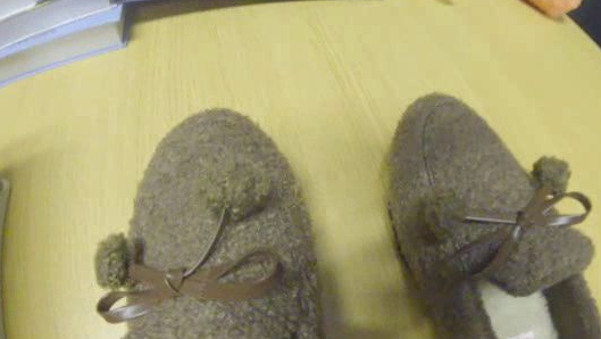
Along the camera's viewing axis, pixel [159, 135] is 23.6 cm out.
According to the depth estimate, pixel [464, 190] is 14.9 cm from the camera.
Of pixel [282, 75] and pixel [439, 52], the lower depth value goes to pixel [282, 75].
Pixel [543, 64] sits 34.6 cm from the camera.
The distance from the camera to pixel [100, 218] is 19.7 cm.
